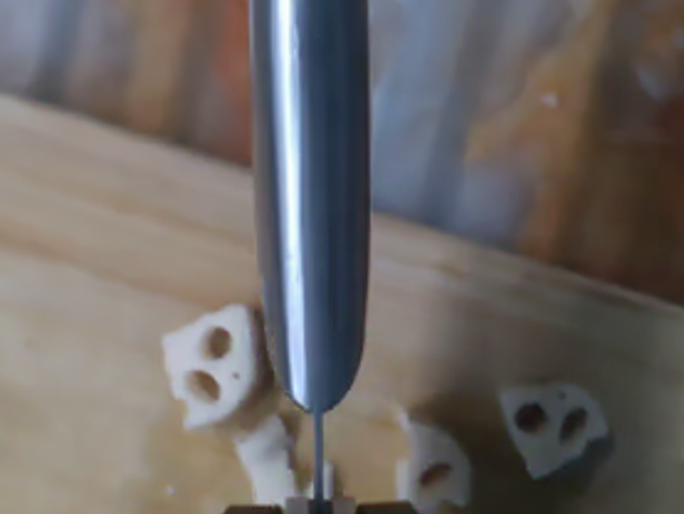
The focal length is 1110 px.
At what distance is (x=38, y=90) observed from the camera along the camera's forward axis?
32.7 centimetres

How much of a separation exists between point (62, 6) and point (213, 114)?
54mm

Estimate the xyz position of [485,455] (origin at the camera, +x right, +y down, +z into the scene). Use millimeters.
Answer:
(40, 56, 317)

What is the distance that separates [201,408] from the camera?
304 millimetres

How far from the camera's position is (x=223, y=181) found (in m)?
0.311

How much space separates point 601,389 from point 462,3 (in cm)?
11.6

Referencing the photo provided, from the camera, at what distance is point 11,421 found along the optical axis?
1.050ft

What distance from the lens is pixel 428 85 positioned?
323 mm

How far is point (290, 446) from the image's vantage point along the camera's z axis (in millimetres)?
318

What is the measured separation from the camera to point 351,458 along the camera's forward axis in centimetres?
31.8

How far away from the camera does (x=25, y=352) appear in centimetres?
31.8

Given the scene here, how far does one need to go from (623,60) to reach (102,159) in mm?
151

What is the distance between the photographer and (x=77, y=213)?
0.313 metres

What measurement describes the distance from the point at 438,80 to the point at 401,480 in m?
0.115

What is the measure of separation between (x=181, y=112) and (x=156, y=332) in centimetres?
6.5

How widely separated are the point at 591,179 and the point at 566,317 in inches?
1.67

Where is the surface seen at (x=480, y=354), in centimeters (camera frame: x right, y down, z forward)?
(3.9, 2.7, 31.4)

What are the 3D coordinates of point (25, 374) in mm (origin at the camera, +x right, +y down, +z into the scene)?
(-90, 33, 318)
